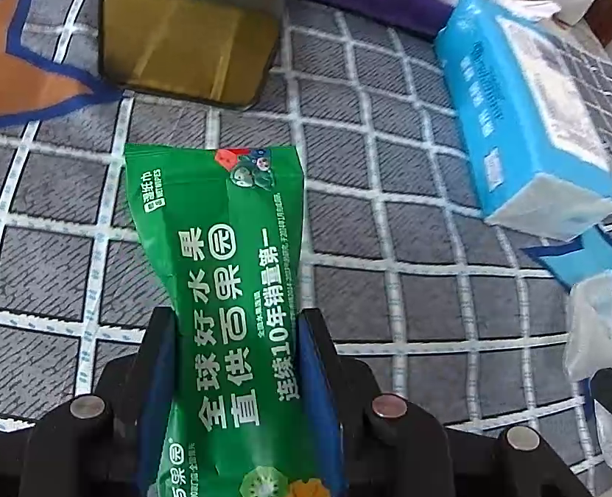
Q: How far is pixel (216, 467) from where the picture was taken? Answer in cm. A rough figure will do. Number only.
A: 10
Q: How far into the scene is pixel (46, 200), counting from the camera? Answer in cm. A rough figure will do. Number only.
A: 16
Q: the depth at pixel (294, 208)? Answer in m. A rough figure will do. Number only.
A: 0.13
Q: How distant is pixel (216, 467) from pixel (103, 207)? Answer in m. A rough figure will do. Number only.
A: 0.11
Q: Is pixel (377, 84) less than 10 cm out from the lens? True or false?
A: false
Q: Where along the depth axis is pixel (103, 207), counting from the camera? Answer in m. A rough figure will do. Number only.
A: 0.17
